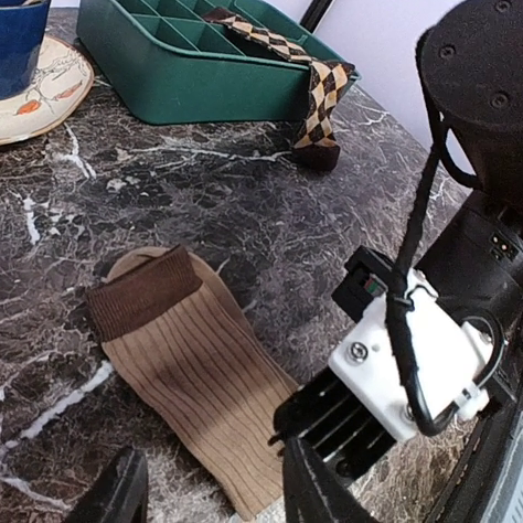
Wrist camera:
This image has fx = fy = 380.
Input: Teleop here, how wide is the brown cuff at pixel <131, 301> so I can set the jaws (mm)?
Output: Probably around 29 mm.
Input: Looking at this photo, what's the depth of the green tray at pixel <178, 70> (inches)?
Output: I'd estimate 11.0 in.
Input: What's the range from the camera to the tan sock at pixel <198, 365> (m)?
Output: The depth is 0.207 m.
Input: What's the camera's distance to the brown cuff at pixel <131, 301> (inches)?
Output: That's 8.2 in.
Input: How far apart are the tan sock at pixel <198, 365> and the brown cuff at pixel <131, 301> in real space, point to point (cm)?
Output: Somewhere around 5.1 cm.
